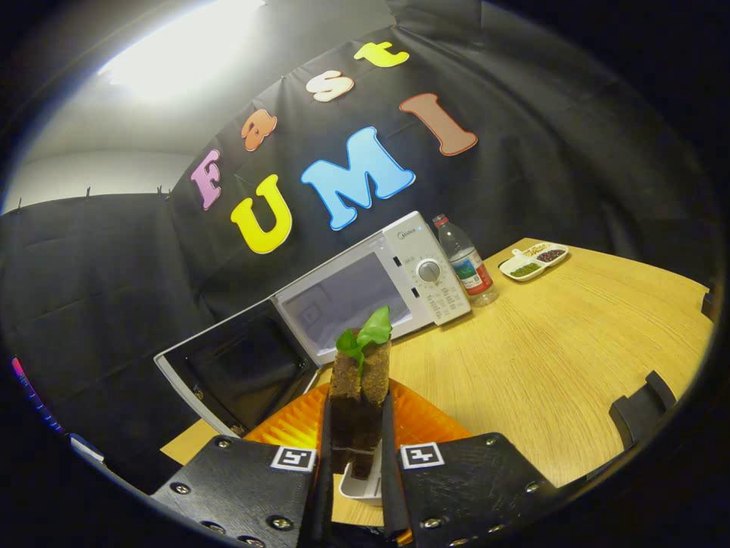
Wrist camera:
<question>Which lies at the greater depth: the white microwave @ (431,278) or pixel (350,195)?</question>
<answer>Pixel (350,195)</answer>
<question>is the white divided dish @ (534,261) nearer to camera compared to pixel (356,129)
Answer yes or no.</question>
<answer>Yes</answer>
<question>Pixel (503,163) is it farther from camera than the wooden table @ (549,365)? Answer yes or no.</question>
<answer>Yes</answer>
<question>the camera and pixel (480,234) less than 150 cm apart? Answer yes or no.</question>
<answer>Yes</answer>
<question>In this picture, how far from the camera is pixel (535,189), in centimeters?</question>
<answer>Around 62.1 cm</answer>
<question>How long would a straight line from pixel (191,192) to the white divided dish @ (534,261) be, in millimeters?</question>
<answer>Around 1573 mm</answer>
